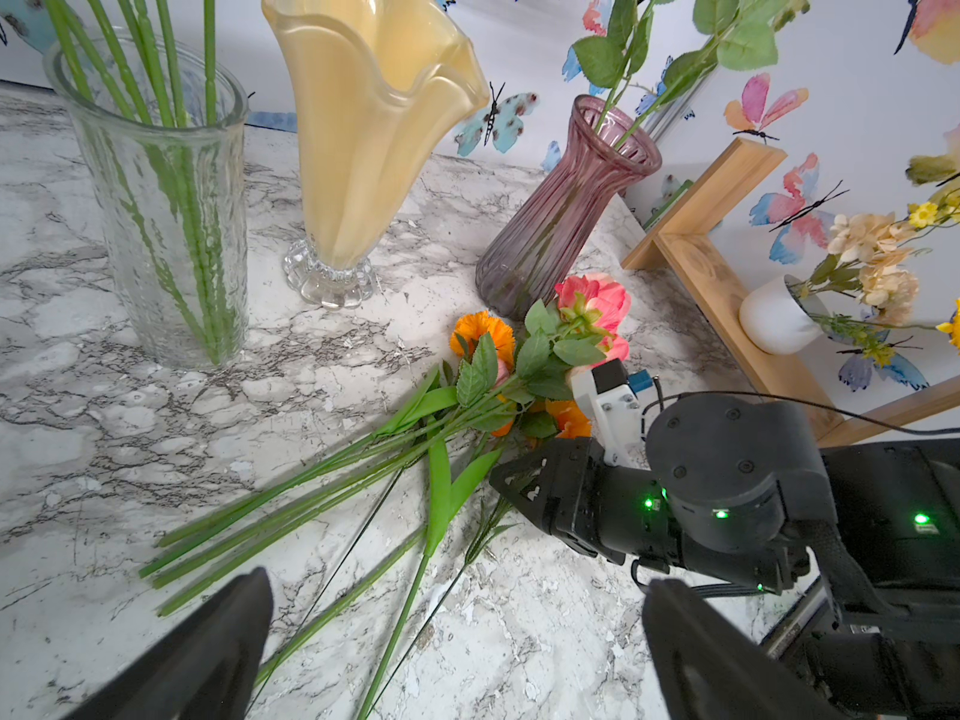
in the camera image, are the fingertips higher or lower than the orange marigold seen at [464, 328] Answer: Lower.
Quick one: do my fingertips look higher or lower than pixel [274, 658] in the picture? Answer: Higher.
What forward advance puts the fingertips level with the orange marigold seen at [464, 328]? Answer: Approximately 0.343 m.
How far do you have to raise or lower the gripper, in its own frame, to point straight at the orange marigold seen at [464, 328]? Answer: Down: 0.074 m.
